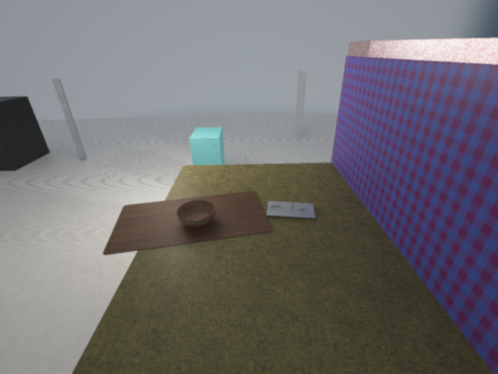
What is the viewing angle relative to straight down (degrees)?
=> about 62 deg
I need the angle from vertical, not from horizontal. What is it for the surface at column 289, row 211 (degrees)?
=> about 89 deg
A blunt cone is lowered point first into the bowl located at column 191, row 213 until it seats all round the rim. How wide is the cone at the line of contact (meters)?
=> about 0.146 m
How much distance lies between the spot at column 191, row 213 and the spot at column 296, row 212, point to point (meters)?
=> about 0.425 m
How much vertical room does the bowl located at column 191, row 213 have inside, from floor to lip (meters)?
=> about 0.043 m
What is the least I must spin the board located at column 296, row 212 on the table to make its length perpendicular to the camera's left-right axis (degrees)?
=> about 82 deg
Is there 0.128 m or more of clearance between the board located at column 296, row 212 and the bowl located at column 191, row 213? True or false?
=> true
